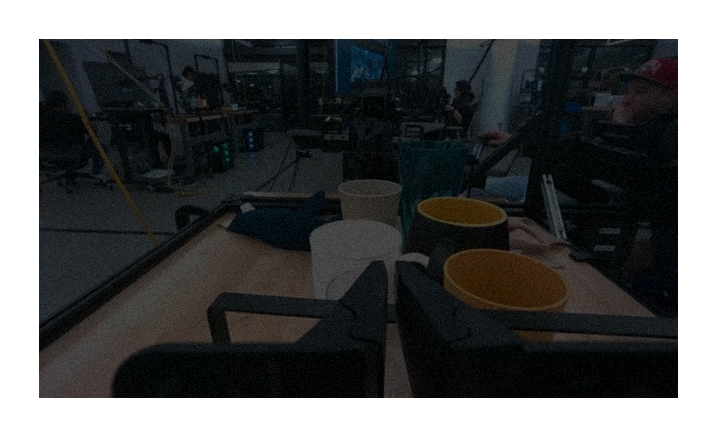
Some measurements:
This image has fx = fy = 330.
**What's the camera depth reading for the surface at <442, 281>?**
about 27 cm

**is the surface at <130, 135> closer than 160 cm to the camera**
nope

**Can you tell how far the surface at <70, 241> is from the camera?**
about 274 cm

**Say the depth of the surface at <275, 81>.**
about 521 cm

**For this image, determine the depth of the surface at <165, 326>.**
about 40 cm

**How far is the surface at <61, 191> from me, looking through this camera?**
about 406 cm

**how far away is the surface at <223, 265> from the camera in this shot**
about 55 cm

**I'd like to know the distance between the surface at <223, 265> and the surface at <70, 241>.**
about 311 cm

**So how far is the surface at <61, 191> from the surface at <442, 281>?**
about 537 cm

